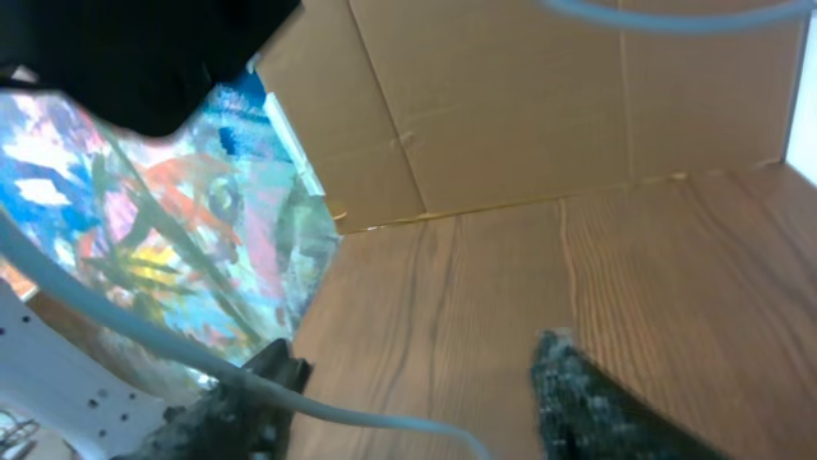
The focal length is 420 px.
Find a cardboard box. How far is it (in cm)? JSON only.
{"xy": [469, 104], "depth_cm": 71.4}
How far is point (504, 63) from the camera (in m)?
0.661
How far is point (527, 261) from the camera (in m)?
0.666
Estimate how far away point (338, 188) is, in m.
0.891
